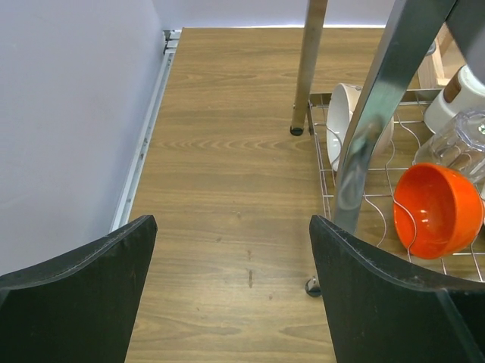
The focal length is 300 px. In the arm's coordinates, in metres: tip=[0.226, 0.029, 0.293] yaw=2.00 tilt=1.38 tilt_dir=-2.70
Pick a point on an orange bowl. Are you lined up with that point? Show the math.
Orange bowl: pixel (438, 206)
Where the gripper would land, going straight down: (252, 300)
Error right in the image: about 0.232 m
Error up in the image: about 0.094 m
Image right, in the arm's axes = (cos(yaw), sin(yaw)) = (cos(2.00), sin(2.00)) = (-0.416, 0.909)
Image up, in the arm's axes = (-sin(yaw), cos(yaw)) = (-0.909, -0.416)
Move = error right * image right + error up * image up = 0.232 * (-0.416, 0.909) + 0.094 * (-0.909, -0.416) = (-0.182, 0.172) m
New position = tip + move = (0.226, 0.029) + (-0.182, 0.172) = (0.044, 0.201) m
Length of the move = sqrt((-0.182)^2 + 0.172^2) = 0.250 m
Lined up (within 0.02 m)? 0.250 >= 0.02, so no
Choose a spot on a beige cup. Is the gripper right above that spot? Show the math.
Beige cup: pixel (345, 94)
Where the gripper would land, going straight down: (252, 300)
Error right in the image: about 0.129 m
Error up in the image: about 0.227 m
Image right, in the arm's axes = (cos(yaw), sin(yaw)) = (cos(2.00), sin(2.00)) = (-0.416, 0.909)
Image up, in the arm's axes = (-sin(yaw), cos(yaw)) = (-0.909, -0.416)
Move = error right * image right + error up * image up = 0.129 * (-0.416, 0.909) + 0.227 * (-0.909, -0.416) = (-0.260, 0.023) m
New position = tip + move = (0.226, 0.029) + (-0.260, 0.023) = (-0.034, 0.052) m
Length of the move = sqrt((-0.260)^2 + 0.023^2) = 0.261 m
Lined up (within 0.02 m)? 0.261 >= 0.02, so no
